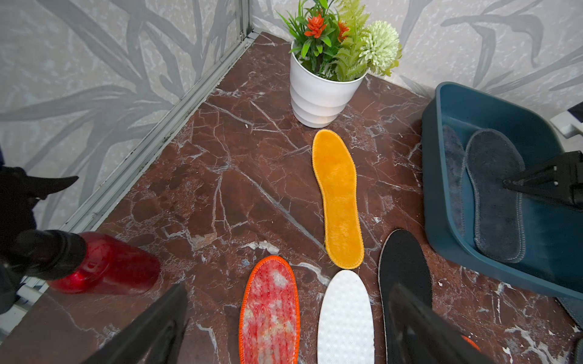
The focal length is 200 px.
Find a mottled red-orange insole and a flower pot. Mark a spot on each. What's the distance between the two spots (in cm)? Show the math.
Mottled red-orange insole: pixel (270, 310), depth ≈ 25.4 cm
Flower pot: pixel (320, 97), depth ≈ 32.5 cm
Difference across the image ≈ 28.4 cm
Depth difference = 32.5 − 25.4 = 7.1 cm
Straight-line distance = √(difference across the image² + depth difference²) = √(28.4² + 7.1²) = 29.3 cm
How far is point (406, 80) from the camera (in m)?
0.530
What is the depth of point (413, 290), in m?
0.289
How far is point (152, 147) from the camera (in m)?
0.365
